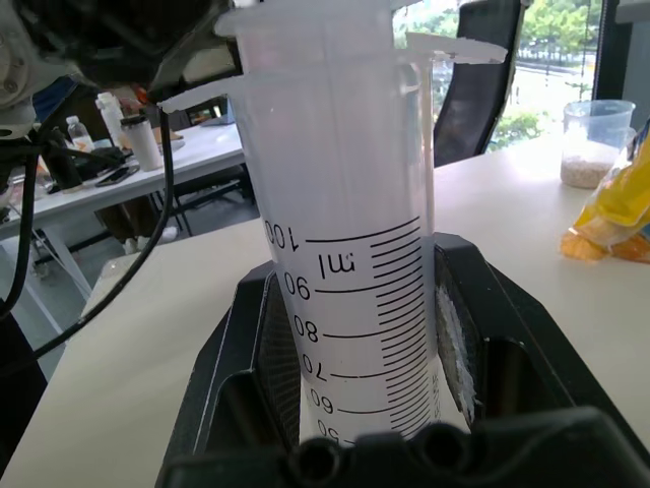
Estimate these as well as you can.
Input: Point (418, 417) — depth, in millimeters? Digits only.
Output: 87
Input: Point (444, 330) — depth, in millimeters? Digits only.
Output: 78
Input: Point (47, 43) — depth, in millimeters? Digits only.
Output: 161
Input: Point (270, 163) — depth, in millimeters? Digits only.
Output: 68
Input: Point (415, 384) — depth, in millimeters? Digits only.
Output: 84
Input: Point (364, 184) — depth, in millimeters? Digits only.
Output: 66
